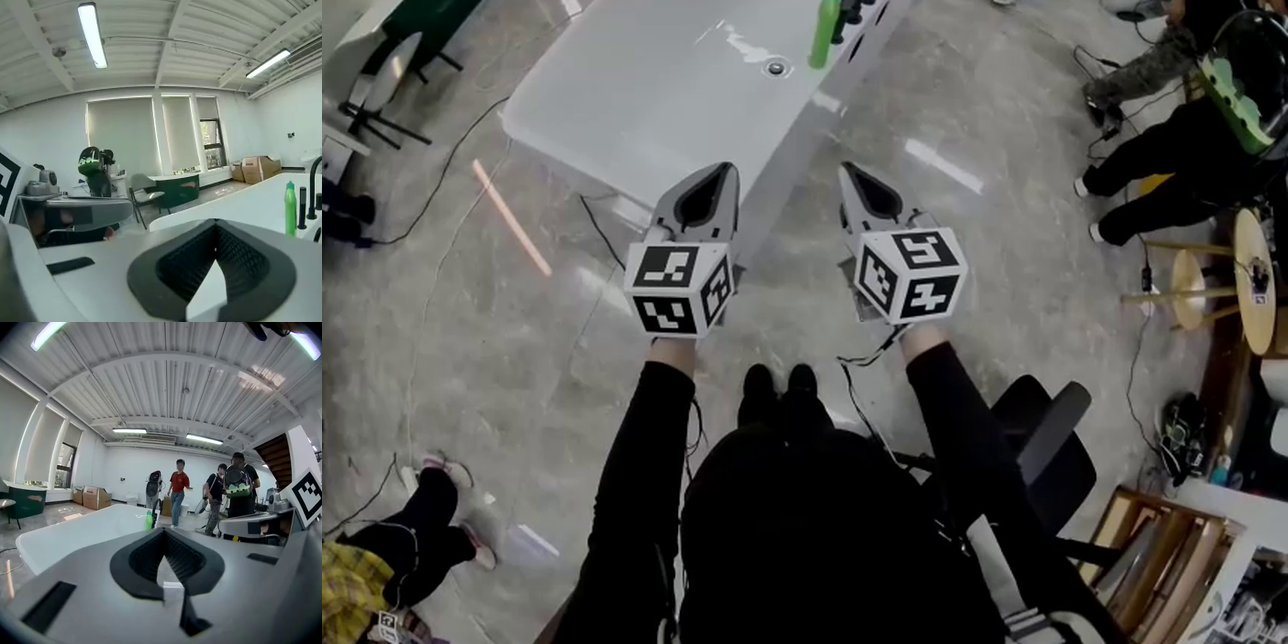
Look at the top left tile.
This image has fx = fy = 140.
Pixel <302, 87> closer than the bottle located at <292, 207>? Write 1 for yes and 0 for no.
0
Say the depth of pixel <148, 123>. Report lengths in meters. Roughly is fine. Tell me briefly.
Pixel <148, 123> has a depth from the camera of 3.3 m.
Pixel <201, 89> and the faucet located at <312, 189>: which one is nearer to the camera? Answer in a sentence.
Of the two, pixel <201, 89> and the faucet located at <312, 189>, the one nearest the camera is the faucet located at <312, 189>.
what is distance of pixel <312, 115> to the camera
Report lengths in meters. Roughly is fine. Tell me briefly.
The distance from the camera to pixel <312, 115> is 1.8 m.
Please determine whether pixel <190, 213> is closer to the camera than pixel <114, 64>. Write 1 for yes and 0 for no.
1
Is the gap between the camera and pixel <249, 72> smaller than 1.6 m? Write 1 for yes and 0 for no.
0
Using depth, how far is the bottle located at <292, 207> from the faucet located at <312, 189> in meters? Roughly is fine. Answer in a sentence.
The Euclidean distance from the bottle located at <292, 207> to the faucet located at <312, 189> measures 0.2 m.
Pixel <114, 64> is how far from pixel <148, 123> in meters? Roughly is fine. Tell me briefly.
Between pixel <148, 123> and pixel <114, 64>, the distance is 1.4 m.
